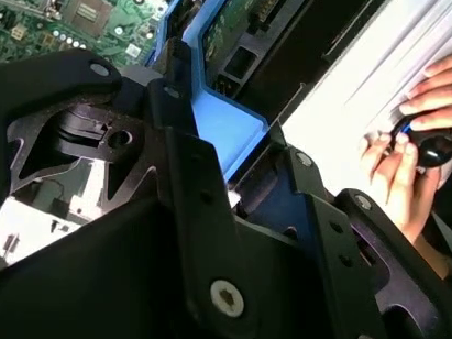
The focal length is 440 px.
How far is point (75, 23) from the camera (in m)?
0.434
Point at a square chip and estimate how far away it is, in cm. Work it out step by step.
Pixel: (88, 10)
Endpoints: (68, 3), (105, 21)
Apparent size = √((105 - 68)² + (21 - 3)²) = 41 px
Actual size ≈ 4.0 cm
Distance = focal length · actual size / apparent size = 440 · 4.0 / 41 = 42.9 cm
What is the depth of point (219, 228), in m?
0.077
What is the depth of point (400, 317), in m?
0.101
